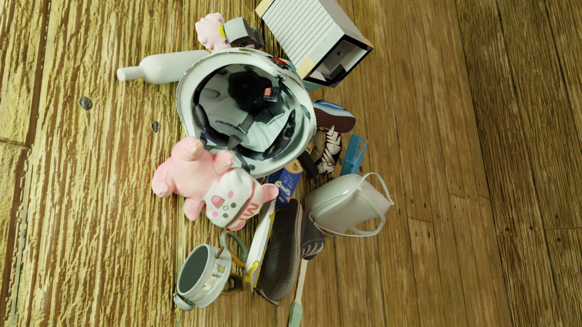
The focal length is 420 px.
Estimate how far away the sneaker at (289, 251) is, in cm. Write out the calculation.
Edge pixels: (309, 218), (256, 288)
Real span across the view ~ 19.0 cm
Span in the image = sqrt((309 - 256)**2 + (288 - 218)**2) = 88 px
Distance = focal length * real span / span in the image = 420 * 19.0 / 88 = 90.7 cm
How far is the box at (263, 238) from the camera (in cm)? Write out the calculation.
Edge pixels: (272, 184), (248, 293)
Real span across the view ~ 22.1 cm
Span in the image = sqrt((272 - 248)**2 + (293 - 184)**2) = 112 px
Distance = focal length * real span / span in the image = 420 * 22.1 / 112 = 82.9 cm
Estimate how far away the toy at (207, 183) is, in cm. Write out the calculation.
Edge pixels: (172, 150), (258, 213)
Real span across the view ~ 19.3 cm
Span in the image = sqrt((258 - 172)**2 + (213 - 150)**2) = 107 px
Distance = focal length * real span / span in the image = 420 * 19.3 / 107 = 75.8 cm
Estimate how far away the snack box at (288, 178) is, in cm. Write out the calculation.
Edge pixels: (275, 202), (317, 173)
Real span across the view ~ 12.1 cm
Span in the image = sqrt((317 - 275)**2 + (202 - 173)**2) = 51 px
Distance = focal length * real span / span in the image = 420 * 12.1 / 51 = 99.6 cm
